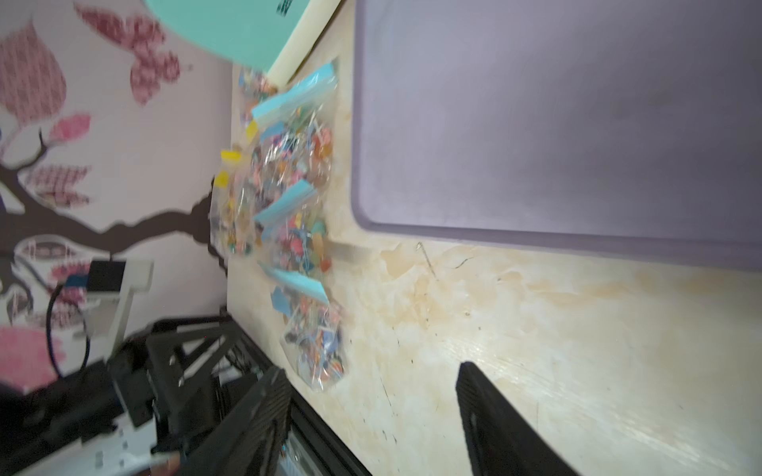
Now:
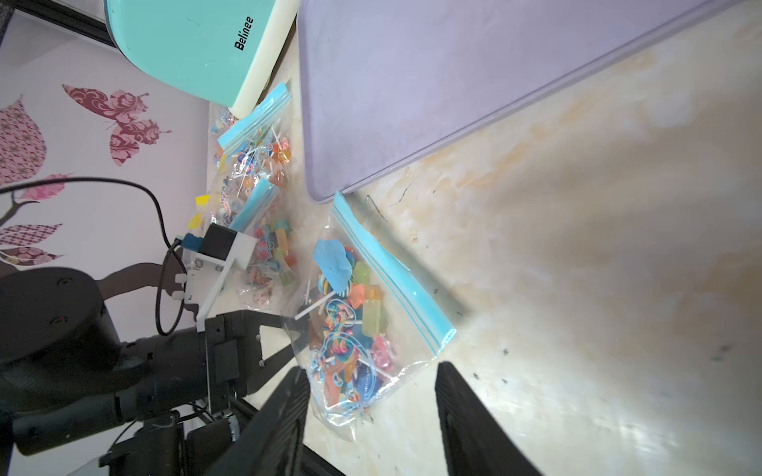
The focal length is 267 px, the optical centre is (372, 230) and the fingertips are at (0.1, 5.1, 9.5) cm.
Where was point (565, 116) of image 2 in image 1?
[683, 283]
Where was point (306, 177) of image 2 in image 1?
[351, 190]
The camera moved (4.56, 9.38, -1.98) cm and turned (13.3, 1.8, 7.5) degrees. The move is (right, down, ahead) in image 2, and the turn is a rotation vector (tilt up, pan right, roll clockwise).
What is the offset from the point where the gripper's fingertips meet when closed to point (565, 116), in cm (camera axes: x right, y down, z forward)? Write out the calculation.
In image 1: (683, 283)
Lens distortion: small
Without the rotation = (683, 283) rotated by (-13.3, -1.8, -7.5) degrees = (689, 305)
Shift in y = 305 − 116 = 189 px
Pixels from centre = 305 − 230 = 75 px
Depth = (focal length × move down − pixels from centre × move ahead) ÷ shift = (267 × 9.38 − 75 × (-1.98)) ÷ 189 = (2504.46 − (-148.5)) ÷ 189 = 2652.96 ÷ 189 = 14.0 cm
Right of the camera ≈ 10.2 cm
Down from the camera ≈ -5.6 cm
Offset = (right, down, depth) − fingertips = (10.2, -5.6, 14.0) − (0.1, 5.1, 9.5) = (10.1, -10.7, 4.5) cm
Between the fingers? no
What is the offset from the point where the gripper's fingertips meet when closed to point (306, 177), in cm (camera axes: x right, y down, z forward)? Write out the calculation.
In image 1: (351, 190)
Lens distortion: small
Without the rotation = (351, 190) rotated by (-13.3, -1.8, -7.5) degrees = (342, 256)
Shift in y = 256 − 177 = 79 px
Pixels from centre = 256 − 230 = 26 px
Depth = (focal length × move down − pixels from centre × move ahead) ÷ shift = (267 × 9.38 − 26 × (-1.98)) ÷ 79 = (2504.46 − (-51.48)) ÷ 79 = 2555.94 ÷ 79 = 32.4 cm
Right of the camera ≈ -7.9 cm
Down from the camera ≈ -6.0 cm
Offset = (right, down, depth) − fingertips = (-7.9, -6.0, 32.4) − (0.1, 5.1, 9.5) = (-8.0, -11.1, 22.9) cm
Between the fingers? no
